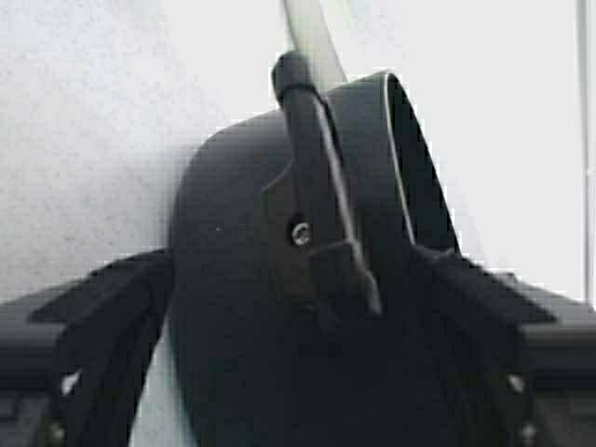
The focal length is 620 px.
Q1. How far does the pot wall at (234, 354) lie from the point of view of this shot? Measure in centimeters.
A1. approx. 25 cm

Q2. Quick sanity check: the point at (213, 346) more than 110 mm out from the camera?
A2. yes

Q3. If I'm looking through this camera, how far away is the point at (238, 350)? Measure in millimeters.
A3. approx. 250 mm

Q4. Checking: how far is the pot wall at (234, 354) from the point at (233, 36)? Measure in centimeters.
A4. approx. 28 cm

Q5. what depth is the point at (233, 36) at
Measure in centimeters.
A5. approx. 45 cm

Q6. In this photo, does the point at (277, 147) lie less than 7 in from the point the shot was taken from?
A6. no

